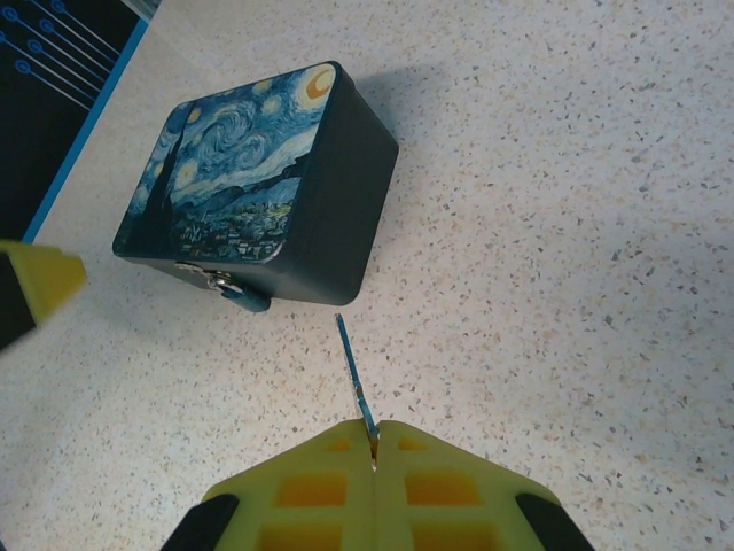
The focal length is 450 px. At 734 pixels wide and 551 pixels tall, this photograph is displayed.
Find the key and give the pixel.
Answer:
(351, 358)

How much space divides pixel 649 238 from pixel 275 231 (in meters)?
0.18

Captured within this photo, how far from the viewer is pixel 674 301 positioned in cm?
19.1

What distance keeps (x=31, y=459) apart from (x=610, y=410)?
1.587ft

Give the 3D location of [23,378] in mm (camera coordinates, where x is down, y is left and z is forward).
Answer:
(106, 374, 480)

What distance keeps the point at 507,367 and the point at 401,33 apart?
279 millimetres

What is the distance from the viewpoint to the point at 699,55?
0.737 ft

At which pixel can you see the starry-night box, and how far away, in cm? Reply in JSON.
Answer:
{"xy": [248, 173], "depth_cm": 26.0}

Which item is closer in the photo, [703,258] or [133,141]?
[703,258]

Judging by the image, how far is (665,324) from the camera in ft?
0.62

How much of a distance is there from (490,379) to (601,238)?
8.7cm

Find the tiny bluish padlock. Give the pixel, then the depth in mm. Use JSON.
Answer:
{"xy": [248, 297], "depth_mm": 301}

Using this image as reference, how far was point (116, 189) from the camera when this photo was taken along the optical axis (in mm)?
533

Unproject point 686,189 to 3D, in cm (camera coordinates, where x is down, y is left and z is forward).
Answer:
(-4.1, -14.6, 20.4)

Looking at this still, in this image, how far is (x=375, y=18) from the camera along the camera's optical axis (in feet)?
1.25

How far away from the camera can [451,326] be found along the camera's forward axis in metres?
0.24

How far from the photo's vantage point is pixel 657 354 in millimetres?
187

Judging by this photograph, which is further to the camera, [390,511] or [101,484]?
[101,484]

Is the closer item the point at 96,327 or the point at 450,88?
the point at 450,88

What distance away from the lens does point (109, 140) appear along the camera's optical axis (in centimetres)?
60.3
